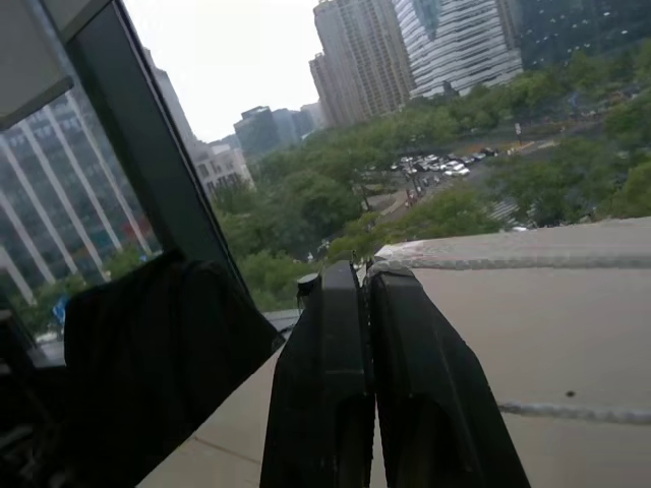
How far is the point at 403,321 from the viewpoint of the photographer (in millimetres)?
70

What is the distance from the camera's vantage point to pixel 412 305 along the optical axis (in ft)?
0.24

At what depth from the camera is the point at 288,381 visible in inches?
2.52

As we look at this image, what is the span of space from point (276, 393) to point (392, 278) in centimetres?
3.5

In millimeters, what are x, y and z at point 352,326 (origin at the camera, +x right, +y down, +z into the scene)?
(5, 14, 70)

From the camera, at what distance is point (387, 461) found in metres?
0.07

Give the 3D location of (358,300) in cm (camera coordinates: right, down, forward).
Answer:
(0.6, 1.1, 7.8)

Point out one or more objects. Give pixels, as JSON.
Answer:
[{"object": "dark chair", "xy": [153, 356]}, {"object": "white cord", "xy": [487, 263]}]

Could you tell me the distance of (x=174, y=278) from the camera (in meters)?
0.83

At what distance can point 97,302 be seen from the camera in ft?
2.77

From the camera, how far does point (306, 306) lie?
0.08 metres

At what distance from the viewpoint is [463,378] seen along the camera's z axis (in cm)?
6.3
